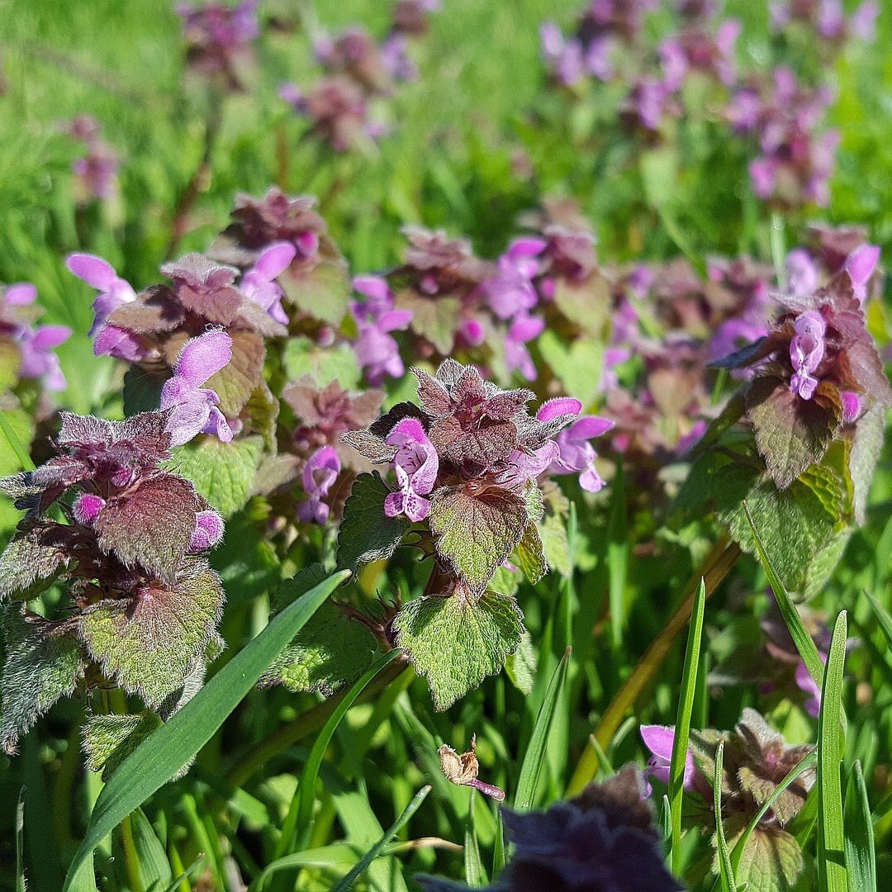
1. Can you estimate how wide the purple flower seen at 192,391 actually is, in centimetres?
0.7
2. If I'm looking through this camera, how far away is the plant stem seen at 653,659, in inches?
8.2
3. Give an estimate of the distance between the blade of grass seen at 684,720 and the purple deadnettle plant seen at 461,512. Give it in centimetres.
3.8
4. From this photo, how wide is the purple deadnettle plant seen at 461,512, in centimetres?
3.0
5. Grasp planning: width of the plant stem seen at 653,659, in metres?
0.003
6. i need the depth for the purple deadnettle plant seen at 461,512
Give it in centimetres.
17.3
